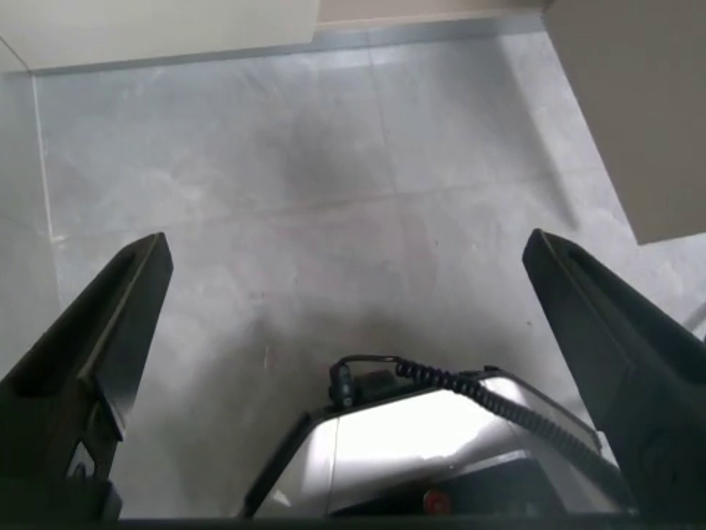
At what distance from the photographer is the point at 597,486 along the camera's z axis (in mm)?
549

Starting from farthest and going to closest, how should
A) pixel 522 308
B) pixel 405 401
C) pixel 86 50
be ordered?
pixel 522 308
pixel 86 50
pixel 405 401

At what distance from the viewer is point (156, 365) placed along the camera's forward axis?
70.3 cm

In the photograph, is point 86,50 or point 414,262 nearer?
point 86,50

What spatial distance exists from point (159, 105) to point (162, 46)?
13.5cm

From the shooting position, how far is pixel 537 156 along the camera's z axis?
0.898 m

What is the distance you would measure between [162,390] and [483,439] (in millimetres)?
460

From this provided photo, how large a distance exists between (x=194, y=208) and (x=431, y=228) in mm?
394

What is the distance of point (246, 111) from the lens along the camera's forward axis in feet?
2.601

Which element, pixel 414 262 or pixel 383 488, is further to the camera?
pixel 414 262

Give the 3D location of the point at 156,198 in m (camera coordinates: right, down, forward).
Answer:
(-0.312, -0.106, 0.739)

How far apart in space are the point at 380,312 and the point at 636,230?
39.6 centimetres

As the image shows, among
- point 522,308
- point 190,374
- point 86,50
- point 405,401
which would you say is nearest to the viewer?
point 405,401

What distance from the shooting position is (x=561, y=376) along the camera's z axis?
82.7cm

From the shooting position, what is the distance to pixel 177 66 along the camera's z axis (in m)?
0.775

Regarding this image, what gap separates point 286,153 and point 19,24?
0.399 meters

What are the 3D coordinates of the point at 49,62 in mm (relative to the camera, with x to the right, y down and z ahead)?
(-409, -273, 613)

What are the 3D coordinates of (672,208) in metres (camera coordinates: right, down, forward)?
(0.430, -0.076, 0.675)

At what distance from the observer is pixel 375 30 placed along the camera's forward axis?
2.430ft

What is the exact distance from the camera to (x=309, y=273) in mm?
776

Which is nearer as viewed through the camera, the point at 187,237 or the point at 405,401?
the point at 405,401

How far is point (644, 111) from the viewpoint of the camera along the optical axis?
2.233 feet

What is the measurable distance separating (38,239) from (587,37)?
33.65 inches
